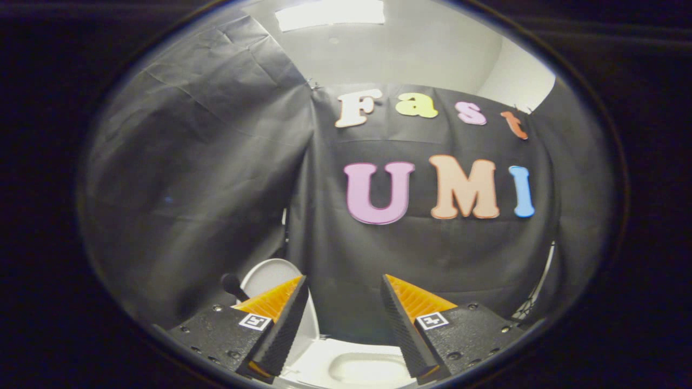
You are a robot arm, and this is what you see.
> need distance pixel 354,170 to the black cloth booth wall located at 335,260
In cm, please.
Approximately 45 cm.
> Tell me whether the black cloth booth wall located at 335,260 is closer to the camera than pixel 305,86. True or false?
True.
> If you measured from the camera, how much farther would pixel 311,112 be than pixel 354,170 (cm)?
Approximately 27 cm.
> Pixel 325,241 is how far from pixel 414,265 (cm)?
Approximately 37 cm.
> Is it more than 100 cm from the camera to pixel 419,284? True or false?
False.
